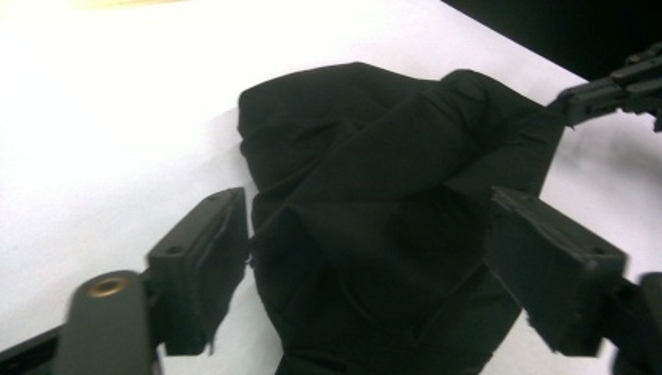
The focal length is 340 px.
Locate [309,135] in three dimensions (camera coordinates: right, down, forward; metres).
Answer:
(-0.014, -0.034, 0.219)

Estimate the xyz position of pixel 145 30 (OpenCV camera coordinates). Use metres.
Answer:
(-0.157, -0.133, 0.285)

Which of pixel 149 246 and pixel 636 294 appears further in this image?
pixel 149 246

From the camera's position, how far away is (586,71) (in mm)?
492

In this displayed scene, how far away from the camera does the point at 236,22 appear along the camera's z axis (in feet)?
1.07

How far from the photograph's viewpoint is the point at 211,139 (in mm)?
225

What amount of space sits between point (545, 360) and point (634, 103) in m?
0.21

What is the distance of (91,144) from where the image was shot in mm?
200

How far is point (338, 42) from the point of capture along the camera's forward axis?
34.6 cm

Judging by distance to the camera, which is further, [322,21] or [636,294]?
[322,21]

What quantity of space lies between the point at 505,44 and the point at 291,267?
0.44m

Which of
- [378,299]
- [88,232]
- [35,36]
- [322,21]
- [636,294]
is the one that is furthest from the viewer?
[322,21]

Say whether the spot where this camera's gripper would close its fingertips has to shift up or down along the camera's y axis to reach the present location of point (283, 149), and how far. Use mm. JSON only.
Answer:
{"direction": "up", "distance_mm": 32}

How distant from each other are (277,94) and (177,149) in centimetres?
7.7

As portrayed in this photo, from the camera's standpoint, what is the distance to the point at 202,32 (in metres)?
0.30

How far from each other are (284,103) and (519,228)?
18.4cm

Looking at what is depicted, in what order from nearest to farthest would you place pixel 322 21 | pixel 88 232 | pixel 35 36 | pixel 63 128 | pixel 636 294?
1. pixel 636 294
2. pixel 88 232
3. pixel 63 128
4. pixel 35 36
5. pixel 322 21

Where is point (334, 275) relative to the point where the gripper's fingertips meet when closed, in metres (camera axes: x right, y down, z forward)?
(-0.008, 0.033, 0.042)

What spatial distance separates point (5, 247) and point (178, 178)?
0.08 meters

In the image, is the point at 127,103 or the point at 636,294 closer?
the point at 636,294

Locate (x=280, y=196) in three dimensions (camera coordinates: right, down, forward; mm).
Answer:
(-28, 5, 188)

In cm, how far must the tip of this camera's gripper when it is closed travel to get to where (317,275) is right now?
5.2

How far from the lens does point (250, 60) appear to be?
0.29m

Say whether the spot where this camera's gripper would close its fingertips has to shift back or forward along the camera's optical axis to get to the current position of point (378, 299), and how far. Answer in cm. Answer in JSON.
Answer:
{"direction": "forward", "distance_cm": 3.1}

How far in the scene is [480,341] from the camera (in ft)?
0.51

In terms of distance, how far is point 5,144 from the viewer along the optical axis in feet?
0.61
